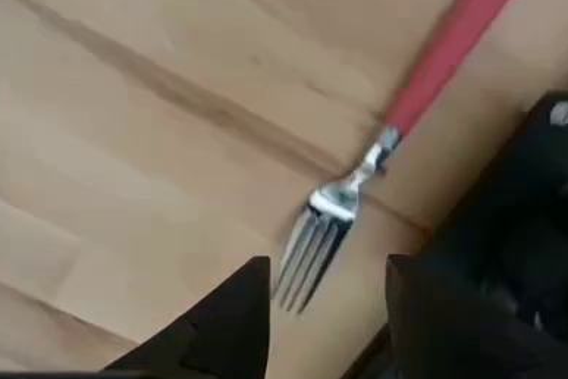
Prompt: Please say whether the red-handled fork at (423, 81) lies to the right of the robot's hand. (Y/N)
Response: Y

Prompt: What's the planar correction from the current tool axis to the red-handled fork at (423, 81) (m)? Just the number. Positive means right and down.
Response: 0.049, -0.027

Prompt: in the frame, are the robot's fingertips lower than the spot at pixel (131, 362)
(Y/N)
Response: N

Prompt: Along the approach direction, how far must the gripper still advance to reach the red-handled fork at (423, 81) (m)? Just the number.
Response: 0.119

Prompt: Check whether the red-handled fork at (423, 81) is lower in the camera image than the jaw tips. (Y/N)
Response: N

